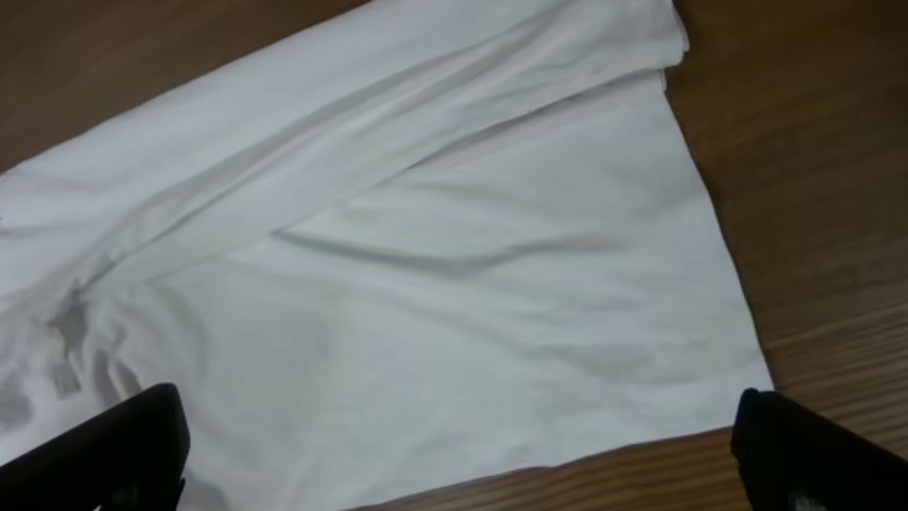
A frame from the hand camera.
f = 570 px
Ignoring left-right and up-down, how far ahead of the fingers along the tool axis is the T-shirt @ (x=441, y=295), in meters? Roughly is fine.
0.25 meters
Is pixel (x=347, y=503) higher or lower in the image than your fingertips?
lower
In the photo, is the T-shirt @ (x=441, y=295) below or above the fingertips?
above
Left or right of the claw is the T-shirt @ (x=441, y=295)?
left
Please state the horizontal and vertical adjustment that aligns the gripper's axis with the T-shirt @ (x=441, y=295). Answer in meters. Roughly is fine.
left: 0.02 meters; down: 0.14 meters
